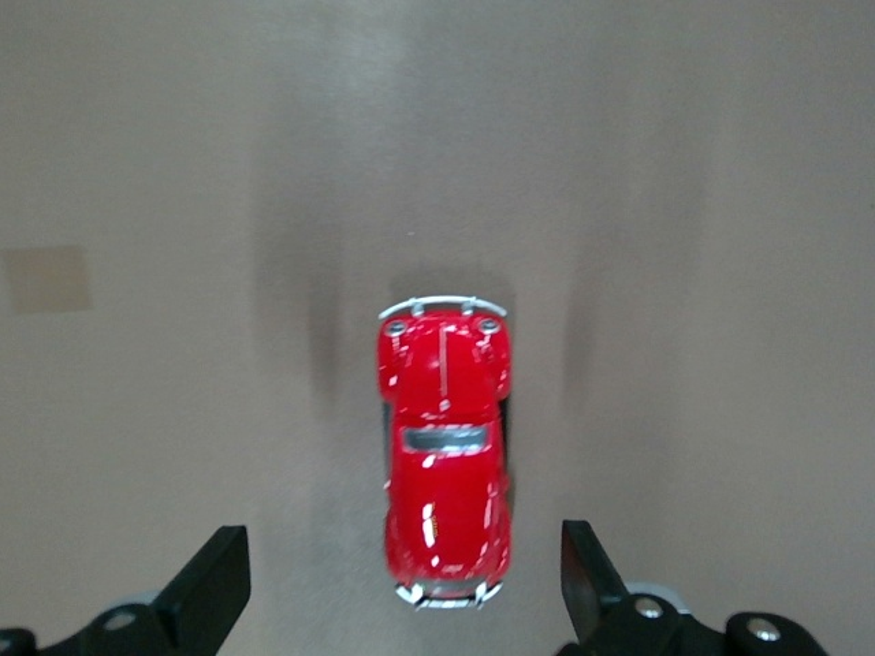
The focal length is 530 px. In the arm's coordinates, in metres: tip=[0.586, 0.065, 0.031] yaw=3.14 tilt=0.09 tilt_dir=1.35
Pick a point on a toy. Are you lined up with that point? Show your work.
Toy: pixel (445, 458)
Where the gripper would land: (410, 522)
Gap right in the picture ≈ 0.012 m
Gap up in the picture ≈ 0.021 m
Picture right, in the arm's axes = (cos(yaw), sin(yaw)) = (cos(3.14), sin(3.14)) = (-1.000, 0.002)
Picture up, in the arm's axes = (-sin(yaw), cos(yaw)) = (-0.002, -1.000)
Move = gap right · picture right + gap up · picture up = 0.012 · (-1.000, 0.002) + 0.021 · (-0.002, -1.000) = (-0.012, -0.021) m
Target = tip + move = (0.586, 0.065) + (-0.012, -0.021) = (0.574, 0.044) m
Distance to move = √((-0.012)² + (-0.021)²) = 0.024 m
Lined up (within 0.02 m)? 0.024 ≥ 0.02, so no
